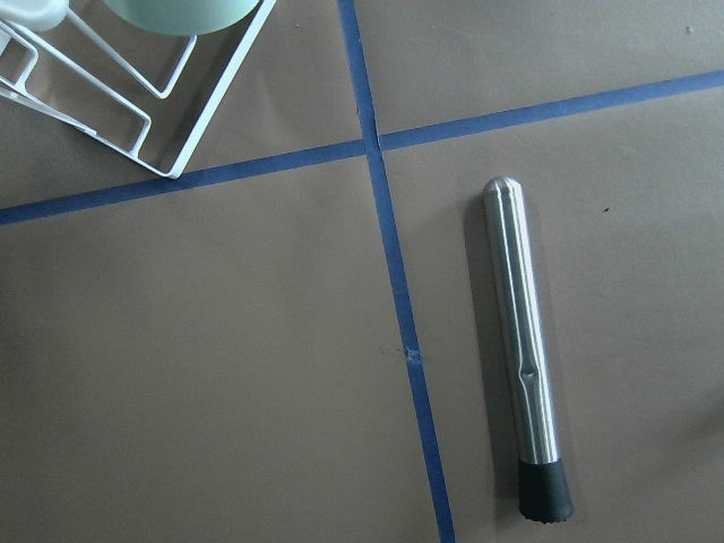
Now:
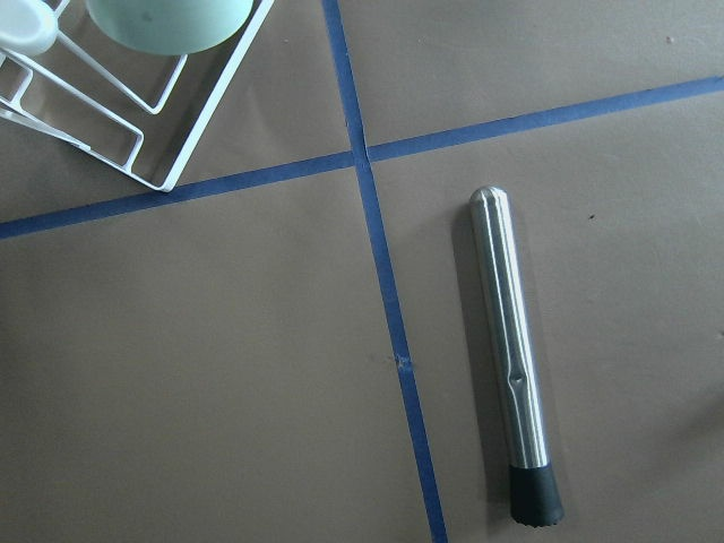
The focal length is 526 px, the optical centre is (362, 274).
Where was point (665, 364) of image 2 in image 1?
[678, 361]
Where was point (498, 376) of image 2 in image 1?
[509, 370]
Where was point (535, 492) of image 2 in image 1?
[545, 488]
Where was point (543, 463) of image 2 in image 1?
[553, 458]
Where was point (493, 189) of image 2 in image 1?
[507, 180]
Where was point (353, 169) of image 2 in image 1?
[364, 157]
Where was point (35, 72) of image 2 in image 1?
[41, 53]
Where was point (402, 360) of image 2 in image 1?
[411, 353]
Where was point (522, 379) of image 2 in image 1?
[533, 374]
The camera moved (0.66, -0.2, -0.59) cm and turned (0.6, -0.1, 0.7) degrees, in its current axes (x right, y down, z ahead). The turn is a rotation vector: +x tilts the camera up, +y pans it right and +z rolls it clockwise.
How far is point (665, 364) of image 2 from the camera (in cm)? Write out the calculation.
Same point in image 1: (678, 361)
Lens distortion: small
Without the rotation = (678, 361) rotated by (-0.6, 0.1, -0.7) degrees = (681, 363)
Disparity in x = 681 − 665 = 16 px
Pixels from centre = 681 − 362 = 319 px
Depth = (focal length × move right − pixels from centre × move ahead) ÷ disparity = (526 × 0.66 − 319 × (-0.59)) ÷ 16 = (347.16 − (-188.21)) ÷ 16 = 535.37 ÷ 16 = 33.5 cm
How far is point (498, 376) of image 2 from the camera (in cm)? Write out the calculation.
Same point in image 1: (509, 370)
Lens distortion: small
Without the rotation = (509, 370) rotated by (-0.6, 0.1, -0.7) degrees = (511, 374)
Disparity in x = 511 − 498 = 13 px
Pixels from centre = 511 − 362 = 149 px
Depth = (focal length × move right − pixels from centre × move ahead) ÷ disparity = (526 × 0.66 − 149 × (-0.59)) ÷ 13 = (347.16 − (-87.91)) ÷ 13 = 435.07 ÷ 13 = 33.5 cm
